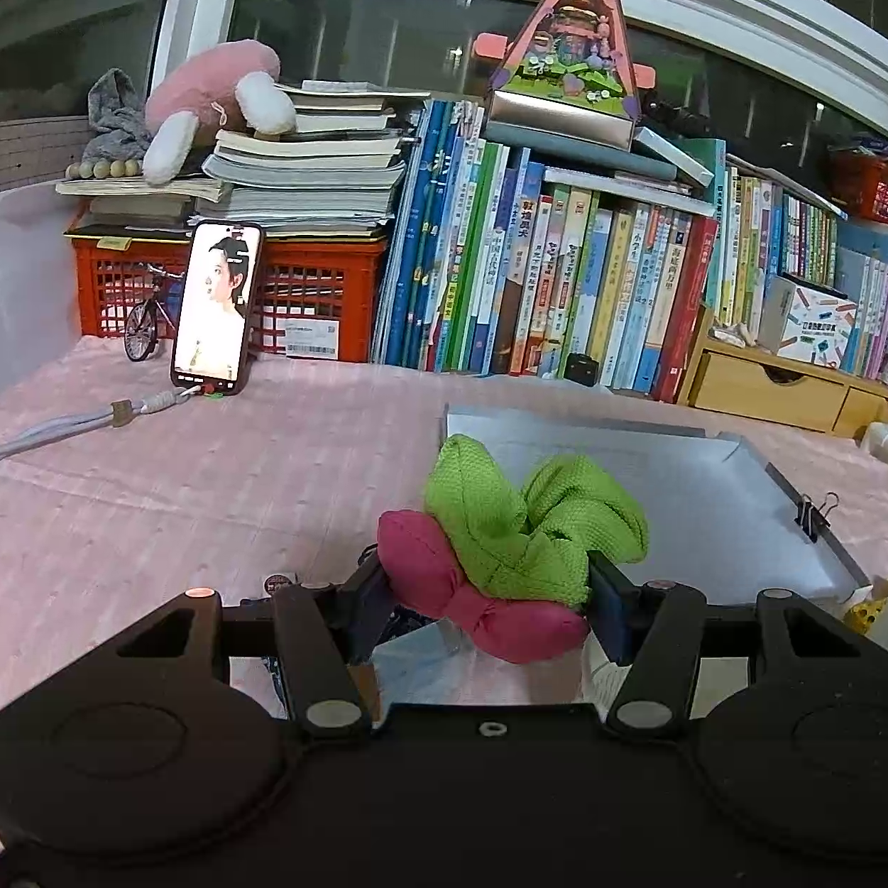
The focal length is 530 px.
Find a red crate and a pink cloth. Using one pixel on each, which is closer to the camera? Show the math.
Red crate: at (876, 188), depth ≈ 53.5 cm
Pink cloth: at (430, 582), depth ≈ 12.2 cm
Depths: 12.2 < 53.5
Closer: pink cloth
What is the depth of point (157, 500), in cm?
30.5
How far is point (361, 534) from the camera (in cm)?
32.1
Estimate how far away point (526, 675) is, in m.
0.249
